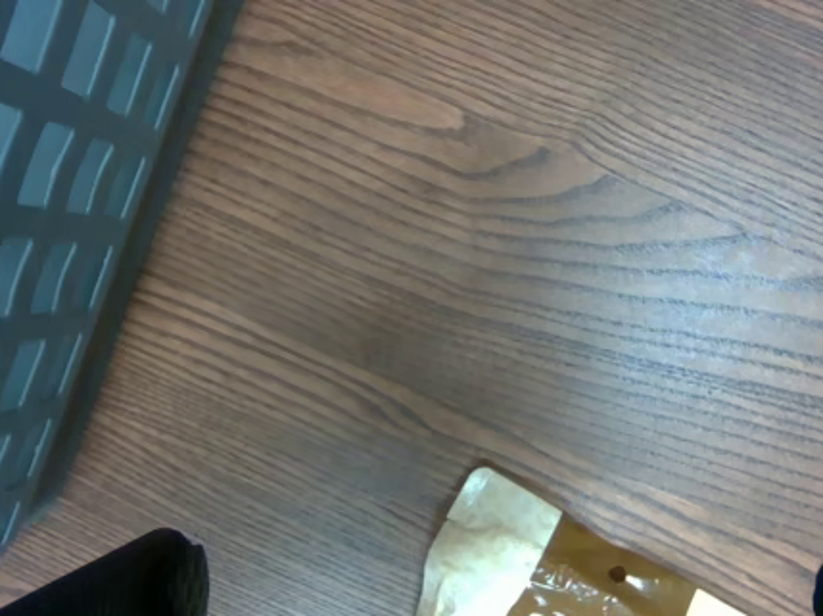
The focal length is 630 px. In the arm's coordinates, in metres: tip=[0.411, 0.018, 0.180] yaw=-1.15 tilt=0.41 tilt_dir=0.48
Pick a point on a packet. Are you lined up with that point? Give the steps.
Packet: pixel (551, 613)
Where the gripper would land: (507, 404)
Gap right in the image ≈ 0.019 m
Gap up in the image ≈ -0.086 m
Image right, in the arm's axes = (cos(yaw), sin(yaw)) = (cos(-1.15), sin(-1.15)) = (0.408, -0.913)
Image up, in the arm's axes = (-sin(yaw), cos(yaw)) = (0.913, 0.408)
Move = gap right · image right + gap up · image up = 0.019 · (0.408, -0.913) + (-0.086) · (0.913, 0.408) = (-0.071, -0.052) m
New position = tip + move = (0.411, 0.018) + (-0.071, -0.052) = (0.340, -0.034) m
Length of the move = √((-0.071)² + (-0.052)²) = 0.088 m
Lined up (within 0.02 m)? 0.088 ≥ 0.02, so no
